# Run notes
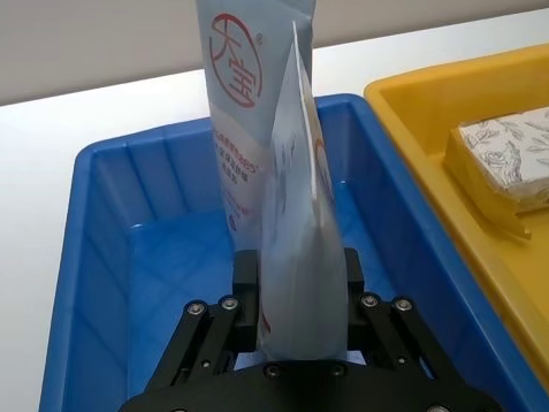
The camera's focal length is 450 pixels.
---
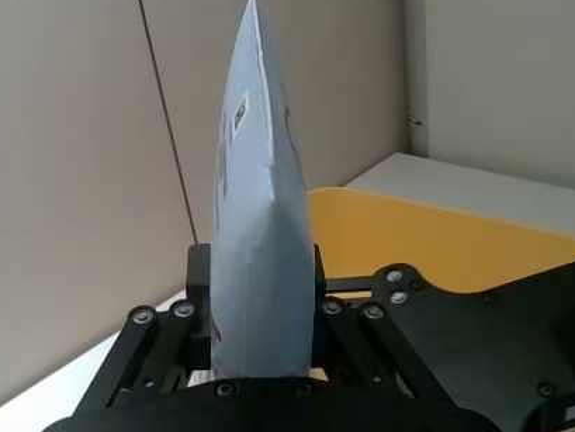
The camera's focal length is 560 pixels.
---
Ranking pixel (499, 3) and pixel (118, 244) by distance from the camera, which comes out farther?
Pixel (499, 3) lies farther out.
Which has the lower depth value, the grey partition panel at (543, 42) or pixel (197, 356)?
Pixel (197, 356).
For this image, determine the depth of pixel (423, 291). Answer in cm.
The camera is 20.0 centimeters from pixel (423, 291).
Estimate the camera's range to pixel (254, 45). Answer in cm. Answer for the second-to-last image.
I'd say 17.1 centimeters.
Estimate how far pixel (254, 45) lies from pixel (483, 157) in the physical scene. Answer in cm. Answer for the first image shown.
Looks like 18.1 centimeters.
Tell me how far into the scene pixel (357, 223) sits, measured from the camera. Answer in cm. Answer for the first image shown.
The camera is 29.8 centimeters from pixel (357, 223).
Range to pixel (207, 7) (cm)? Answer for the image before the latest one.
It's 18.9 centimeters away.
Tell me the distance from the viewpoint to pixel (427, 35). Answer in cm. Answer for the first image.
Close to 48.4 centimeters.
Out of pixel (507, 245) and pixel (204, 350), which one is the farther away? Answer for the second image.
The farther one is pixel (507, 245).
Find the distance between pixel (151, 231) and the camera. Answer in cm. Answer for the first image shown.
Approximately 30.7 centimeters.
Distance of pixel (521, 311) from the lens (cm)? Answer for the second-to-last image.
The depth is 18.1 centimeters.
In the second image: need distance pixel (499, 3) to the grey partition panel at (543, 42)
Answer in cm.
Looks like 8.0 centimeters.
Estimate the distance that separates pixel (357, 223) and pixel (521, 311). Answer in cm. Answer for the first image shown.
About 13.0 centimeters apart.
